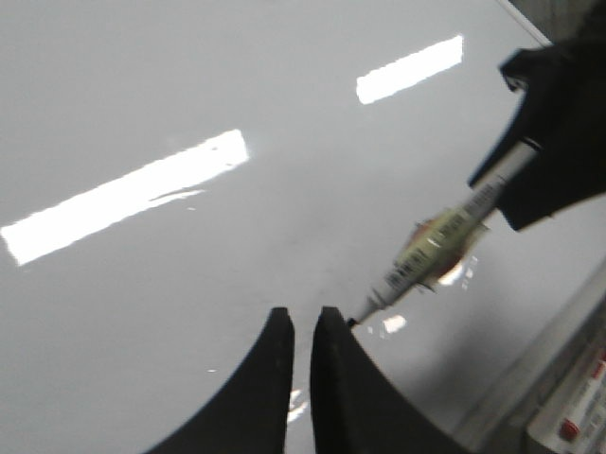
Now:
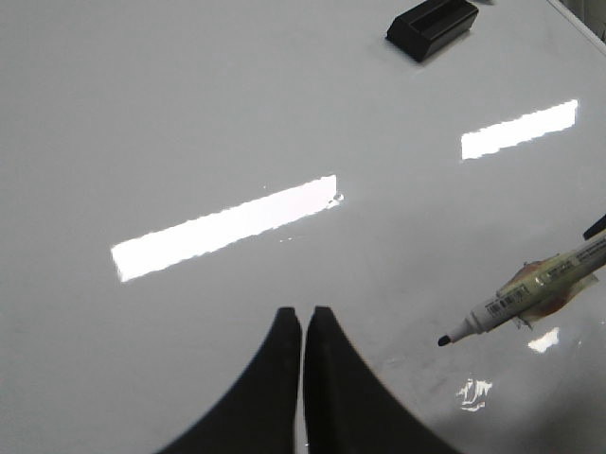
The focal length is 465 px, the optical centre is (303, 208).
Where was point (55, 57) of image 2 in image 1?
out of view
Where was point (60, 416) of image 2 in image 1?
out of view
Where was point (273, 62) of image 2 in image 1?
out of view
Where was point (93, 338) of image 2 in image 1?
out of view
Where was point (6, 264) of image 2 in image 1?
out of view
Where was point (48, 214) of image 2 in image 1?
out of view
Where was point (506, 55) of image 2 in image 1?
out of view
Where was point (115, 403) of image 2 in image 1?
out of view
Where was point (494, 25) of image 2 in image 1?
out of view
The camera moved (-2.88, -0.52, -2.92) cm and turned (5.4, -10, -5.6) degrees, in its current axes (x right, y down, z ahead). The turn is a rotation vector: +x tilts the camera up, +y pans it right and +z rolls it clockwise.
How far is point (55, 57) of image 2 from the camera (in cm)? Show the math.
In image 1: out of view, so can't triangulate
Depth ≈ 38.0 cm
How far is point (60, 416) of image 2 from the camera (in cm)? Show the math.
In image 1: out of view, so can't triangulate
Depth ≈ 25.2 cm
